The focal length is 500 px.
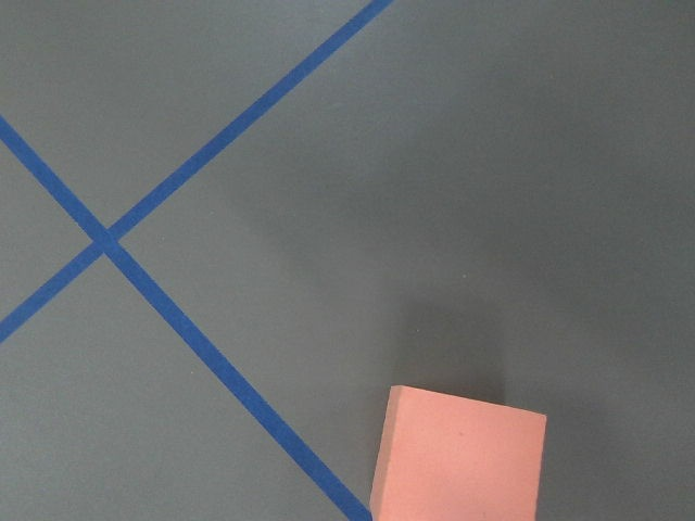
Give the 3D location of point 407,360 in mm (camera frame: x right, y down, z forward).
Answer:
(33, 54, 279)

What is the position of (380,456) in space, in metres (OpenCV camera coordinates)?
(0.016, 0.096, 0.250)

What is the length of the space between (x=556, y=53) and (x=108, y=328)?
1.055ft

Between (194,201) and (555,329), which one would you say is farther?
(194,201)

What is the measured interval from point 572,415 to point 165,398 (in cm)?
22.0

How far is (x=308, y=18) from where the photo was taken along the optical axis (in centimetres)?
33.1

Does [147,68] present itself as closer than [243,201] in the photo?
No

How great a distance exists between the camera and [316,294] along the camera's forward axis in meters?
0.288

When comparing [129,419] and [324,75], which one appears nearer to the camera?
[129,419]

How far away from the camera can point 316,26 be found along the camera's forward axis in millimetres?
329

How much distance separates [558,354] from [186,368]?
20.6 cm

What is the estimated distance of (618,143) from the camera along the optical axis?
0.307 metres

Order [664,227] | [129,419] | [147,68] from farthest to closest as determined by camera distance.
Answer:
[147,68]
[664,227]
[129,419]

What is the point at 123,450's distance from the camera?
270mm

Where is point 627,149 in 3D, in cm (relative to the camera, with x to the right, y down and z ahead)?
(17.0, -6.9, 30.6)

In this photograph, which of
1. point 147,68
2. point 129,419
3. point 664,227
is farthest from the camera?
point 147,68

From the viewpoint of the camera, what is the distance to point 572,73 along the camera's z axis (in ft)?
1.046

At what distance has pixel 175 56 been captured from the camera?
326 mm

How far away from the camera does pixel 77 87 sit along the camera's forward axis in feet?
1.054

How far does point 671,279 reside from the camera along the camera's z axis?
0.286 meters

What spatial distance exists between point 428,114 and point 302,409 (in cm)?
19.2

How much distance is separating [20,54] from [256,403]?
0.900 feet

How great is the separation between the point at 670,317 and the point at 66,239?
0.350m
